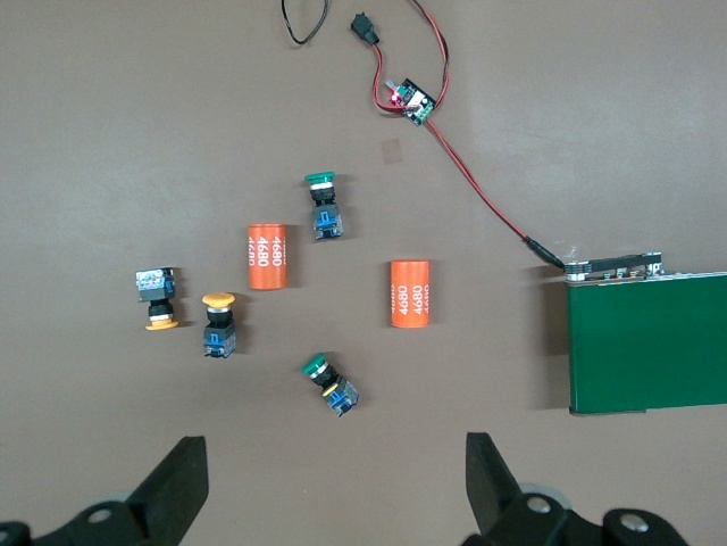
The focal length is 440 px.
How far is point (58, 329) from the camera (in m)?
0.596
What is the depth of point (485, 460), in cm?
12.8
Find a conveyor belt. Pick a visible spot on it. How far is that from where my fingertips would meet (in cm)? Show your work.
Where the fingertips would meet: pixel (339, 444), depth ≈ 16.4 cm
Conveyor belt: pixel (648, 345), depth ≈ 49.0 cm
Forward = object depth - fingertip depth = 49.0 - 16.4 = 32.6 cm
Right of the fingertips ≈ 32.6 cm
Down from the fingertips ≈ 1.3 cm
Total distance = √(forward² + right² + down²) = √(32.6² + 32.6² + 1.3²) = 46.1 cm
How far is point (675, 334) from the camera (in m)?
0.486
